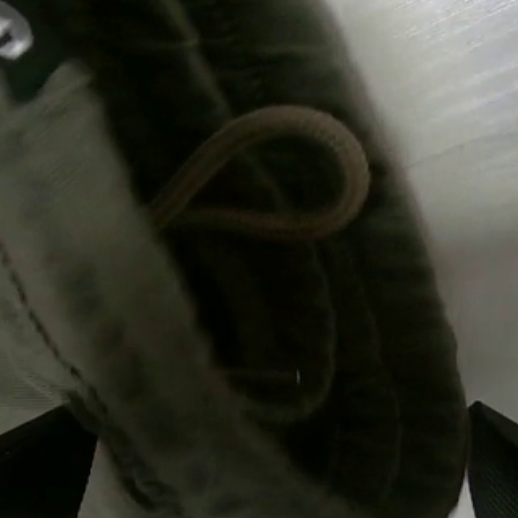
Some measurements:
Looking at this photo, what's the depth of the drawstring @ (265,123)?

Approximately 125 millimeters

How wide does the hand have to open to take the drawstring @ (265,123)?

Approximately 25 millimeters

how big is the drawstring @ (265,123) lengthwise

Approximately 37 millimeters

